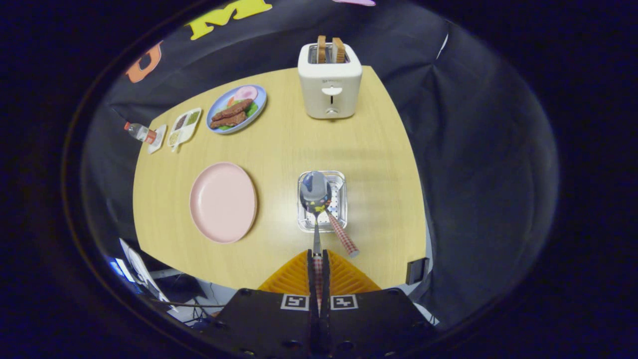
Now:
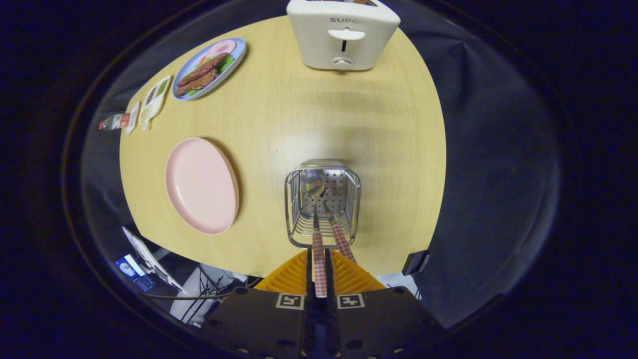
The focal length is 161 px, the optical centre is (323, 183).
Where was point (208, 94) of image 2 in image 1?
[238, 132]
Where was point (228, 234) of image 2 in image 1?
[237, 244]
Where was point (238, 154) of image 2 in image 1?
[259, 179]
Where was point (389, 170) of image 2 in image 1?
[373, 189]
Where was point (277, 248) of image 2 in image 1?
[282, 260]
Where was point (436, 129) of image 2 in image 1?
[408, 155]
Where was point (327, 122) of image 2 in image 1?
[325, 157]
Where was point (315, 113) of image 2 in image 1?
[316, 152]
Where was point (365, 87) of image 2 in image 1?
[349, 132]
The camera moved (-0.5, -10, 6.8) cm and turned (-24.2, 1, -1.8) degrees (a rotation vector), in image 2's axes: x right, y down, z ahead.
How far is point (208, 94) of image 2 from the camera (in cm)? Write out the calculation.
Match in image 1: (238, 132)
Lens distortion: too large to triangulate
Estimated depth: about 20.9 cm
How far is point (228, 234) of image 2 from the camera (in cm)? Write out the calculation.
Match in image 1: (237, 244)
Lens distortion: too large to triangulate
Estimated depth: about 29.3 cm
